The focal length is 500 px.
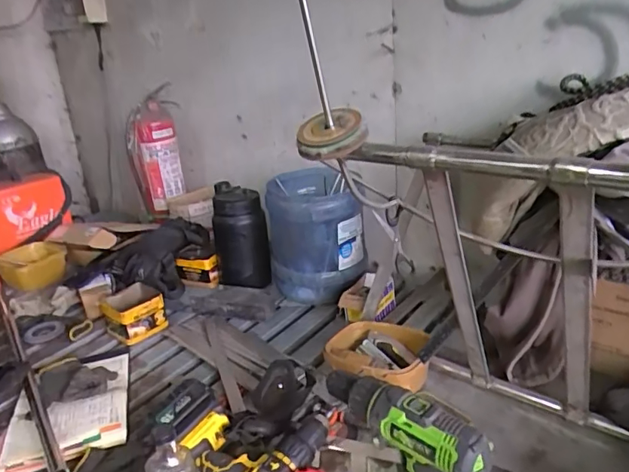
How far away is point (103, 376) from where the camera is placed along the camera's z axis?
1.013 m

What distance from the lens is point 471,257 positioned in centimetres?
96.3

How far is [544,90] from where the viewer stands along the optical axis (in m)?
1.009

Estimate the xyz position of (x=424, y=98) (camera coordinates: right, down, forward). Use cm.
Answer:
(25.8, -32.4, 118.2)

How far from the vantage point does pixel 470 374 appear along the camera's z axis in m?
0.911

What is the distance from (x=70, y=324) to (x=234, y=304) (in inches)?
16.48

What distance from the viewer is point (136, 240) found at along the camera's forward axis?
4.818 ft

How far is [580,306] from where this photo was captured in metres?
0.613

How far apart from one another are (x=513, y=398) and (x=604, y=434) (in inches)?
5.60

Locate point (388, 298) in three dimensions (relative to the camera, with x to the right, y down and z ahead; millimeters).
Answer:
(170, 145, 1159)

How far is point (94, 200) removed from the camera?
234.2cm

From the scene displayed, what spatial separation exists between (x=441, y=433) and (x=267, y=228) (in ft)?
2.789

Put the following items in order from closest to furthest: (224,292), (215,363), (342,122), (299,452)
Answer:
(342,122) → (299,452) → (215,363) → (224,292)

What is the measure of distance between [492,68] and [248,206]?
2.135 ft

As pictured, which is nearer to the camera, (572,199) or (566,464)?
(572,199)

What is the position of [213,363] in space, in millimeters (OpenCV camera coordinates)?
(-213, 269, 1065)

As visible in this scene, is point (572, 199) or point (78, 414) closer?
point (572, 199)

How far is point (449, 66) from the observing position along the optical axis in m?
1.096

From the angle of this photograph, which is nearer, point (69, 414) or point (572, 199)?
point (572, 199)

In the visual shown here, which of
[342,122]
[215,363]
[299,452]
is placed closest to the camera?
[342,122]

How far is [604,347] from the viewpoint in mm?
897

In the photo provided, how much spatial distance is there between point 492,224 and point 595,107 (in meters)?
0.247

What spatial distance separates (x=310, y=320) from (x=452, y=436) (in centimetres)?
68.9
